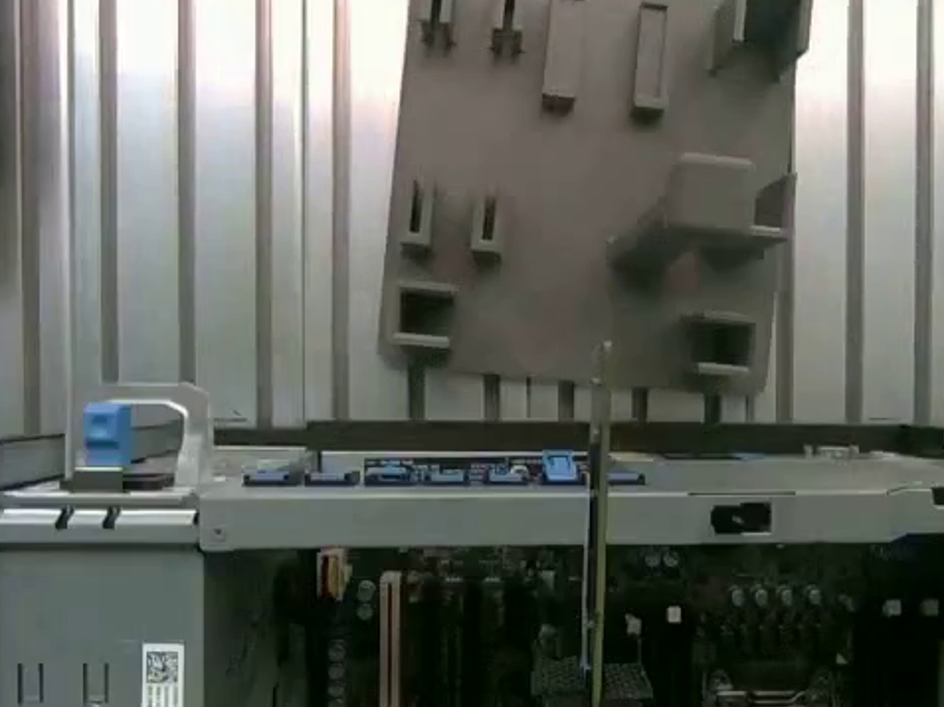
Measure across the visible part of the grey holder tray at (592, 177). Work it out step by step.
Physical span ~ 20.1 cm
Opposite edges: (396, 157), (794, 191)
Apparent span = sqrt((794 - 396)**2 + (191 - 157)**2) = 399 px
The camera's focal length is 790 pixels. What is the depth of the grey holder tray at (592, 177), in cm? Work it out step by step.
Depth = focal length * physical span / apparent span = 790 * 20.1 / 399 = 39.8 cm
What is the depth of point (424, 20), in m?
0.382
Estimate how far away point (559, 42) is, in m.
0.399
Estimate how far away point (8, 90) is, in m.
0.395
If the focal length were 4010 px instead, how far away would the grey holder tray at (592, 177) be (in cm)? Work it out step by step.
Depth = focal length * physical span / apparent span = 4010 * 20.1 / 399 = 202.0 cm
